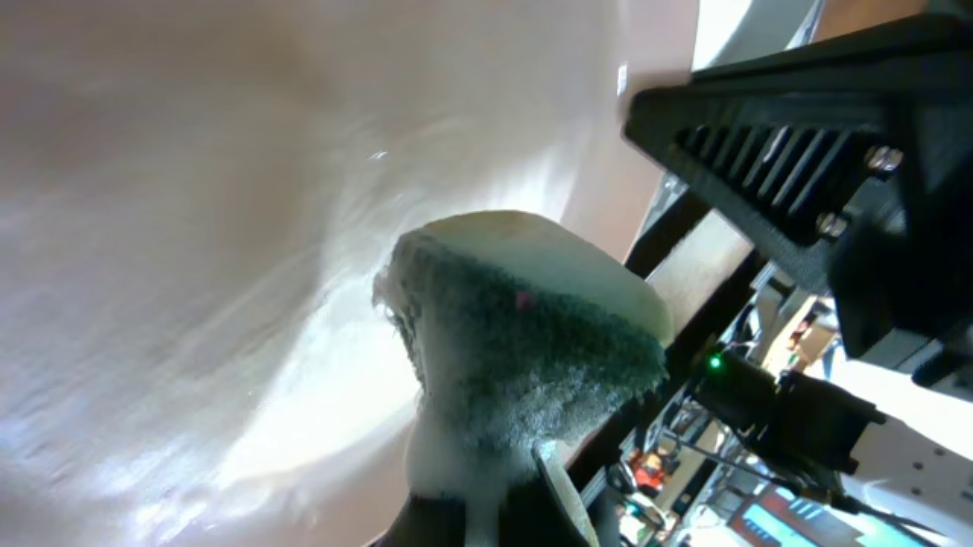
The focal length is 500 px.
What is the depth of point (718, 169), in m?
0.144
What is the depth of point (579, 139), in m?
0.186
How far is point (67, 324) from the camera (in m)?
0.093
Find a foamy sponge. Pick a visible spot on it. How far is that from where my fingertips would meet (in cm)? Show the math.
Where the fingertips would meet: at (482, 448), depth ≈ 9.5 cm
Foamy sponge: at (535, 327), depth ≈ 7.8 cm
Forward = object depth - fingertip depth = 7.8 - 9.5 = -1.7 cm
Right of the fingertips ≈ 0.9 cm
Down from the fingertips ≈ -2.5 cm
Straight-line distance = √(forward² + right² + down²) = √((-1.7)² + 0.9² + (-2.5)²) = 3.2 cm
